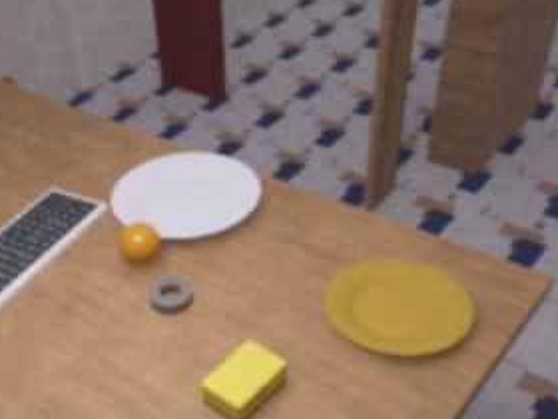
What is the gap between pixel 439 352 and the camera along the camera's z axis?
0.990 meters

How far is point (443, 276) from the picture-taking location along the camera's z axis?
42.92 inches

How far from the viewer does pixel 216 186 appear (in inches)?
51.50

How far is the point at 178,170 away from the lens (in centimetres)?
134.3

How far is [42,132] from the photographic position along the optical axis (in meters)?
1.494

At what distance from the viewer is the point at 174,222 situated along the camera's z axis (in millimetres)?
1221

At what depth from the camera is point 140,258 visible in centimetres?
110.5

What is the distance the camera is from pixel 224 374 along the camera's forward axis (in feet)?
2.956

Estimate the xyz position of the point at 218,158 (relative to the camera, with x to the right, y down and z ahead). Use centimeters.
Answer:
(-11.4, -9.4, 135.2)

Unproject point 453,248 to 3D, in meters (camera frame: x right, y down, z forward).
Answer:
(0.261, 0.062, 1.167)

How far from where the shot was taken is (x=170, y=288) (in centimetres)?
107.5

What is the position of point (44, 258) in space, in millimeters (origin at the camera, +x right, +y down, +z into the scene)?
(-379, 77, 1128)
